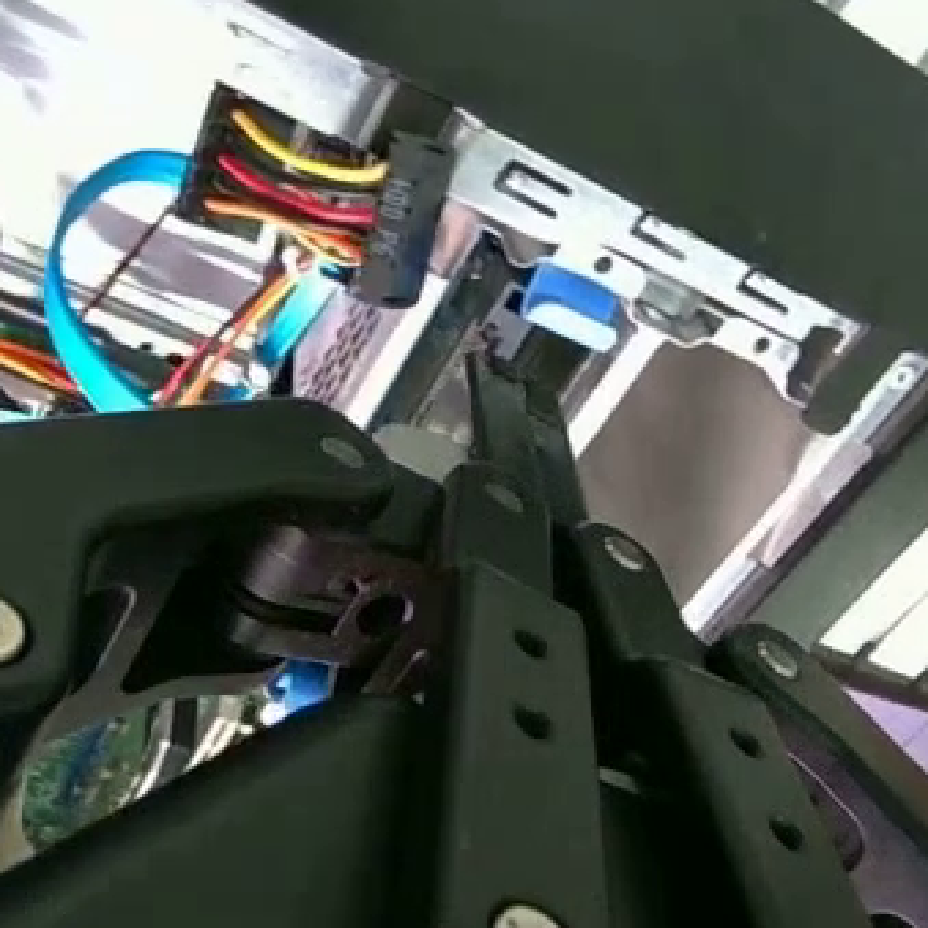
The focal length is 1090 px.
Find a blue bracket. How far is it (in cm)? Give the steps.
Position in the image: (559, 307)
Edge pixels: (525, 284), (619, 327)
Apparent size = √((619 - 525)² + (327 - 284)²) = 103 px
Real size ≈ 1.8 cm
Depth = focal length · real size / apparent size = 1090 · 1.8 / 103 = 19.0 cm
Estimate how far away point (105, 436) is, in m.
0.096
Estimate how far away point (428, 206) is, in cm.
15.7
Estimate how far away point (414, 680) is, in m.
0.097
